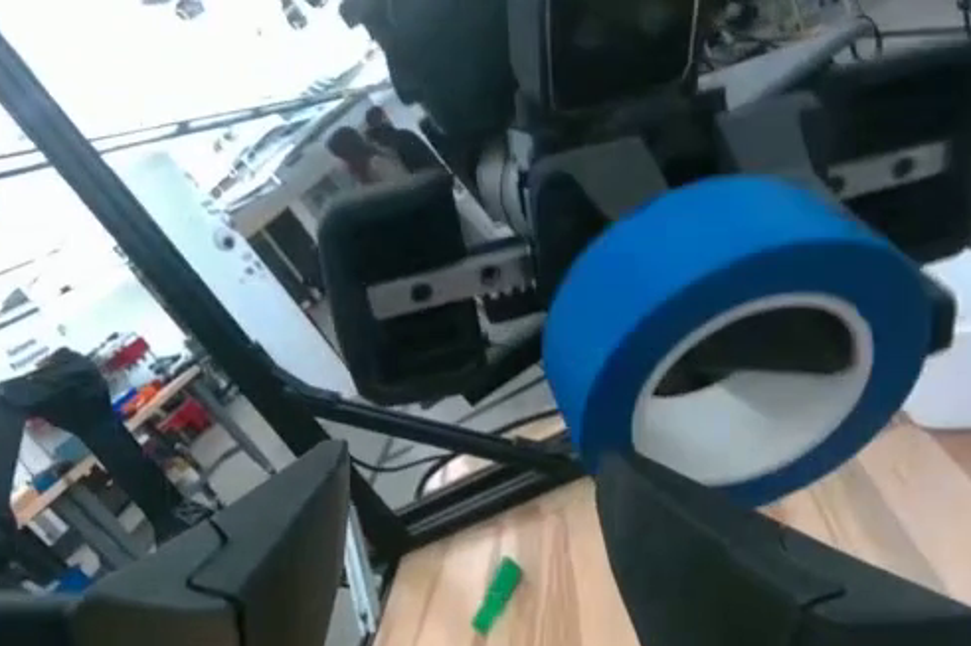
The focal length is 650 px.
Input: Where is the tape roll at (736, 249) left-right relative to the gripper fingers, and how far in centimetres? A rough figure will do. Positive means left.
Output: -4
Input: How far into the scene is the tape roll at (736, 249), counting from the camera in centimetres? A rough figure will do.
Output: 10
